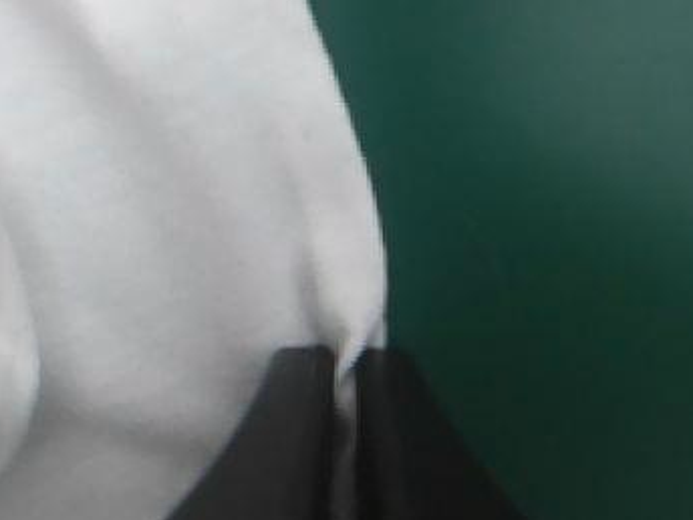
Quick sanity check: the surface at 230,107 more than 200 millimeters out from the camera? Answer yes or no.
No.
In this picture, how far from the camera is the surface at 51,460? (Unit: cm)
12.3 centimeters.
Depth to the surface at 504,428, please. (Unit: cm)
11.6 centimeters.
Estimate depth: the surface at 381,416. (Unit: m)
0.102 meters.
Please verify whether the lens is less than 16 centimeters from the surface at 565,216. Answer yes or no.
Yes.
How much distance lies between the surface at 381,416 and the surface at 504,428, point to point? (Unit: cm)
2.0 centimeters.
